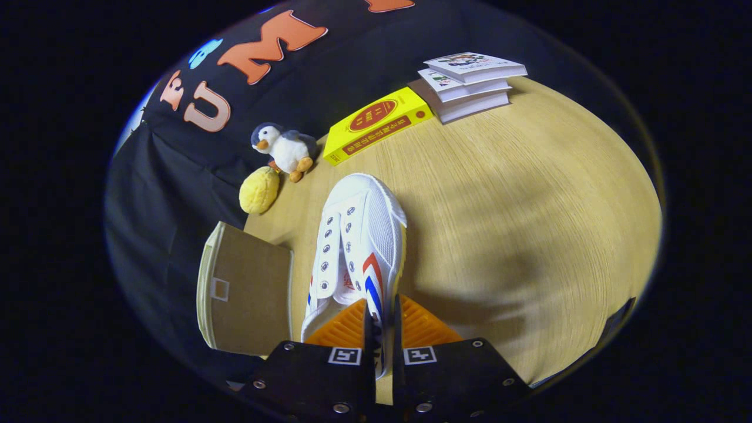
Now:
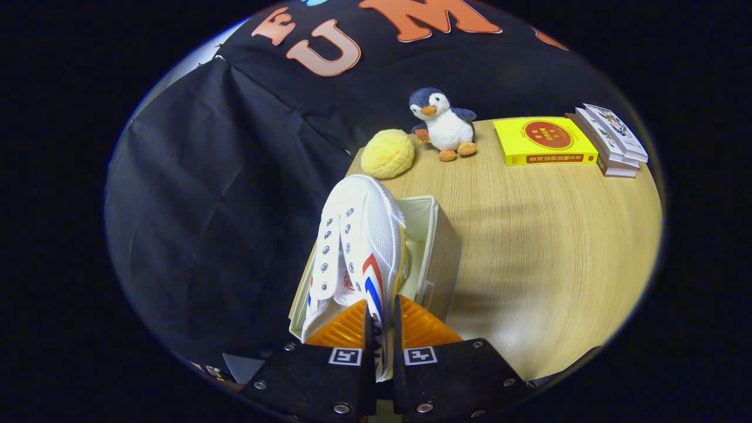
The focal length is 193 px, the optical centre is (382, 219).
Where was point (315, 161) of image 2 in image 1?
[231, 209]
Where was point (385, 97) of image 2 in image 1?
hidden
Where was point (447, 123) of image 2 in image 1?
[281, 148]
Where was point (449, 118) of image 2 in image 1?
[281, 144]
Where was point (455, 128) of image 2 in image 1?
[287, 151]
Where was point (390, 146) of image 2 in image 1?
[251, 184]
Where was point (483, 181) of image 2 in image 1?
[313, 189]
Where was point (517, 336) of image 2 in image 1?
hidden
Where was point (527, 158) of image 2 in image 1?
[345, 151]
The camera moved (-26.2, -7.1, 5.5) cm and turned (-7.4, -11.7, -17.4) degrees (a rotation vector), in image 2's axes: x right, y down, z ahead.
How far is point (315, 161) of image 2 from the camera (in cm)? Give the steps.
In image 1: (231, 209)
Lens distortion: too large to triangulate
Depth by eye ≈ 97.3 cm
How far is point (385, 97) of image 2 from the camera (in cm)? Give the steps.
In image 1: hidden, so can't triangulate
Depth by eye ≈ 63.6 cm
